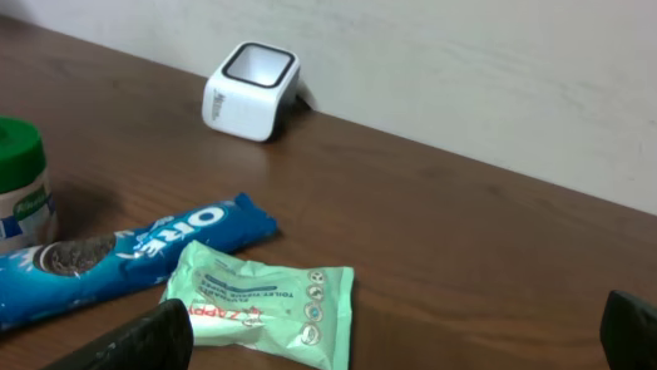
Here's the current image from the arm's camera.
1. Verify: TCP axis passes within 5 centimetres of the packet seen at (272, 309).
No
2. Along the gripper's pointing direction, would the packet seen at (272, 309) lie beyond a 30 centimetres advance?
No
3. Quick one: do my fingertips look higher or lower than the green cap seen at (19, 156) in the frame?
Lower
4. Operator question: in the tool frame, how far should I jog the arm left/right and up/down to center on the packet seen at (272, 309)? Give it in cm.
Left 7.5 centimetres and down 10.8 centimetres
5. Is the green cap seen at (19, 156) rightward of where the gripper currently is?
No
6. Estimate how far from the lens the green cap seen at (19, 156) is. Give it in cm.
Around 24.5 centimetres
